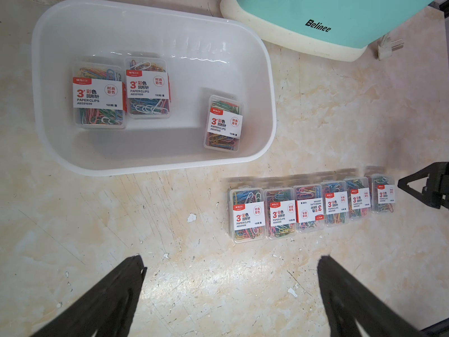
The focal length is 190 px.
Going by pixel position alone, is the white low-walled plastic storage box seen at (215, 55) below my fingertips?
No.
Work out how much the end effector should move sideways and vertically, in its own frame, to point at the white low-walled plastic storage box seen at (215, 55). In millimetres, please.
Shift 14 mm to the left and 94 mm up.
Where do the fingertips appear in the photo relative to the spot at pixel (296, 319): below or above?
In the photo, the fingertips are above the spot at pixel (296, 319).
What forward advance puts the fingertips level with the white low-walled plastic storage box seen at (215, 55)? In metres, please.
Close to 0.245 m.
